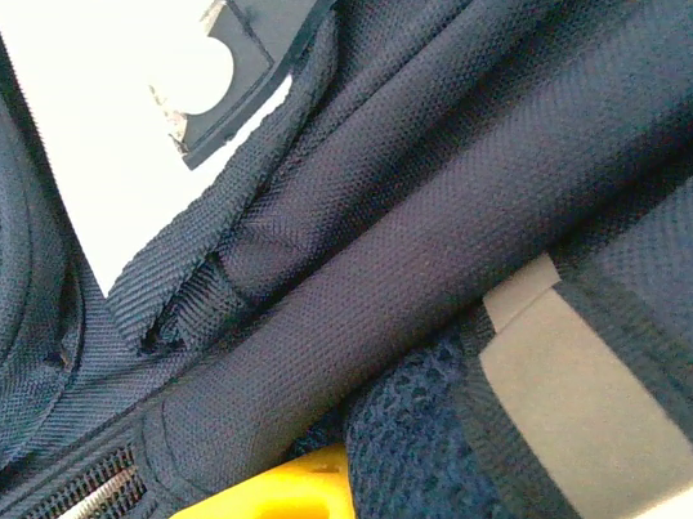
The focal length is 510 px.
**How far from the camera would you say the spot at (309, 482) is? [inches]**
2.9 inches

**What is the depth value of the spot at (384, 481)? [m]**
0.063 metres

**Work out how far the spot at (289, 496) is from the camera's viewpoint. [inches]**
2.8 inches

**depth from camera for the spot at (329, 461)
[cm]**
8.0 centimetres

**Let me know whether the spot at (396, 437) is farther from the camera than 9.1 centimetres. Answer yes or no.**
no

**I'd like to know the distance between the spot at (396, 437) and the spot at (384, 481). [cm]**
0.6 centimetres

